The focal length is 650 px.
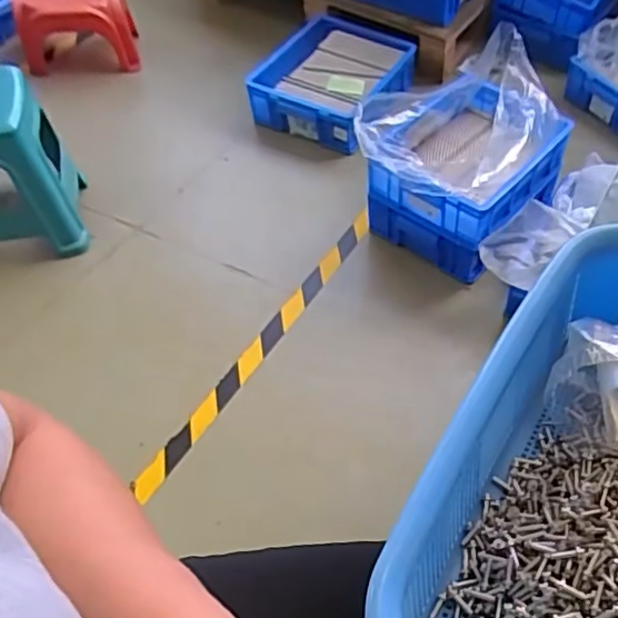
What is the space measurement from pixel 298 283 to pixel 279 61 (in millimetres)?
756

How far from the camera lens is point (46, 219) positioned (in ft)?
5.182

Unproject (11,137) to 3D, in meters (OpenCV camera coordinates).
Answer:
(-0.534, -0.298, 1.476)

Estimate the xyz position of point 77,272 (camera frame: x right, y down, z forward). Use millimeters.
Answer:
(-474, -53, 1588)

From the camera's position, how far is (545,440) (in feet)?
1.088

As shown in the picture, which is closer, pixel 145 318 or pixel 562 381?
pixel 562 381

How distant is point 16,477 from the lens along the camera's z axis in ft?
1.130

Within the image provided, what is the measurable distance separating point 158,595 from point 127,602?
0.012m

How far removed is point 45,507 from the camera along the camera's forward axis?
323 mm

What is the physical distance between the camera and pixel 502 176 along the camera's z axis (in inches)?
52.97

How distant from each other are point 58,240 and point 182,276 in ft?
0.874

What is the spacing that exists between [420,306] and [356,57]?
791mm

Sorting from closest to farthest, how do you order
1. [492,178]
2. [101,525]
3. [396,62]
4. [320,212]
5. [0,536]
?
1. [0,536]
2. [101,525]
3. [492,178]
4. [320,212]
5. [396,62]

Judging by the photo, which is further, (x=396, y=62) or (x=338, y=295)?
(x=396, y=62)

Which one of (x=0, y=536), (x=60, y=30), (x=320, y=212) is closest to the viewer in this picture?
(x=0, y=536)

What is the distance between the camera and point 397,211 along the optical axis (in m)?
1.487

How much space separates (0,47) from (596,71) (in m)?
1.668

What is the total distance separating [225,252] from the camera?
63.61 inches

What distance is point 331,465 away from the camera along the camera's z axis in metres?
1.216

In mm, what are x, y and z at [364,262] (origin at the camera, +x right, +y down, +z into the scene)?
(145, -95, 1581)

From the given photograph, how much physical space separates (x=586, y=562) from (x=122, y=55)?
7.047 ft

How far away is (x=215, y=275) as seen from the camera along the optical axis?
1570mm

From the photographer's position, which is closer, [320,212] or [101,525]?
[101,525]
